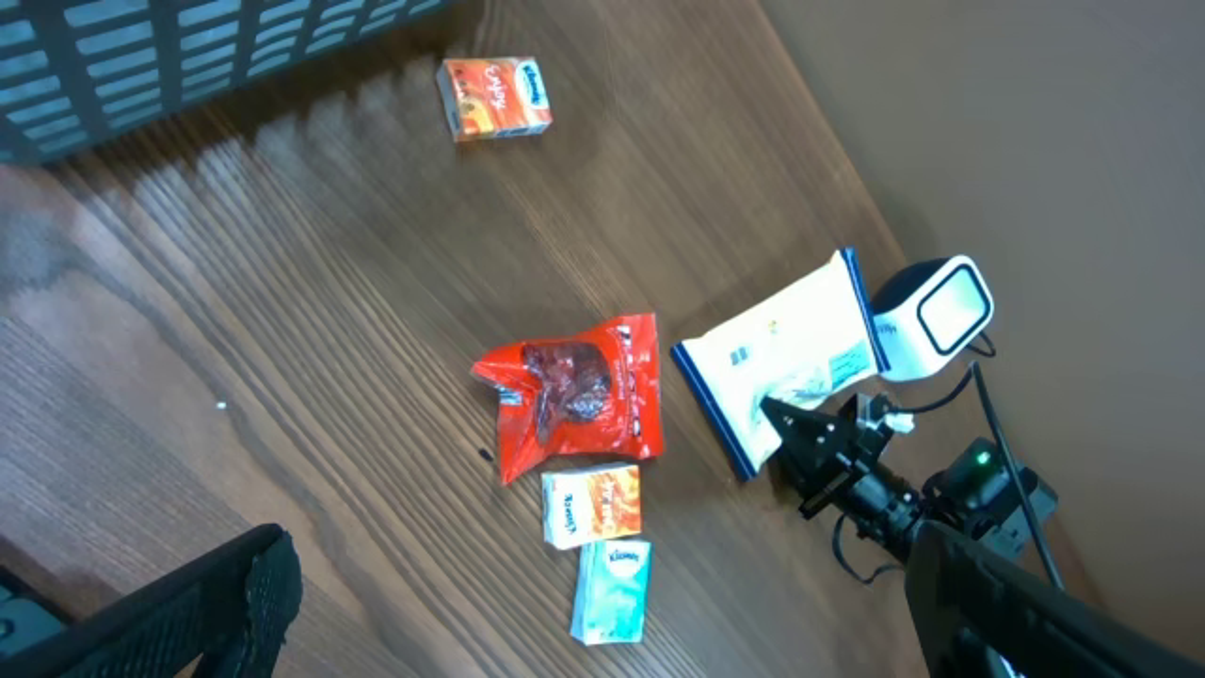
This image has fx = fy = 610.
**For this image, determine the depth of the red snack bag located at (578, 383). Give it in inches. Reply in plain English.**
The camera is separated from the red snack bag located at (578, 383) by 16.8 in.

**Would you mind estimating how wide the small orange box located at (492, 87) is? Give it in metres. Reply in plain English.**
The small orange box located at (492, 87) has a width of 0.074 m.

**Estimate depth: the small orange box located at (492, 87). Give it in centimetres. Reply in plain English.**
The small orange box located at (492, 87) sits 43.6 cm from the camera.

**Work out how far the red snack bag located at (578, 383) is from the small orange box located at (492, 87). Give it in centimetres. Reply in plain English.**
Straight-line distance, the red snack bag located at (578, 383) to the small orange box located at (492, 87): 22.0 cm.

